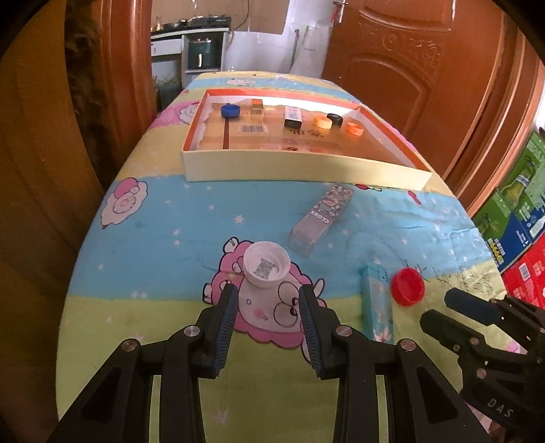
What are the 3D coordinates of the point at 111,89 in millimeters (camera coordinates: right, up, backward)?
(-197, 167, -171)

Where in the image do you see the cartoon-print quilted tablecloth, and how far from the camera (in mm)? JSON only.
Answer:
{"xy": [161, 218], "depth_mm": 158}

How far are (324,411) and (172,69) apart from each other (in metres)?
2.203

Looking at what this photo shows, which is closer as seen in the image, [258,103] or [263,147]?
[263,147]

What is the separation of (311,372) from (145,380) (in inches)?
3.59

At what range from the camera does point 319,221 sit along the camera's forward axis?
156 millimetres

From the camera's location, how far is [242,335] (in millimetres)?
113

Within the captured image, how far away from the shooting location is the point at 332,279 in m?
0.145

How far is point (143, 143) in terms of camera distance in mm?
235

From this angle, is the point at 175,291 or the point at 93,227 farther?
the point at 93,227

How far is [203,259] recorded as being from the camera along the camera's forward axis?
0.141 meters

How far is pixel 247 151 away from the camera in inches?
6.92

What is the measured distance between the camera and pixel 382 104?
0.701 meters

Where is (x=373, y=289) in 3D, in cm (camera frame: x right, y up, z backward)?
(7.1, -4.6, -13.2)

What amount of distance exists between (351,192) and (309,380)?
156mm

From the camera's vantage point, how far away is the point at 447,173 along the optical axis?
0.535 m

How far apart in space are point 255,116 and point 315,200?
18.2cm

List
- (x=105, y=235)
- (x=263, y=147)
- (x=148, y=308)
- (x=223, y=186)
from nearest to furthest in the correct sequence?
(x=148, y=308), (x=105, y=235), (x=223, y=186), (x=263, y=147)
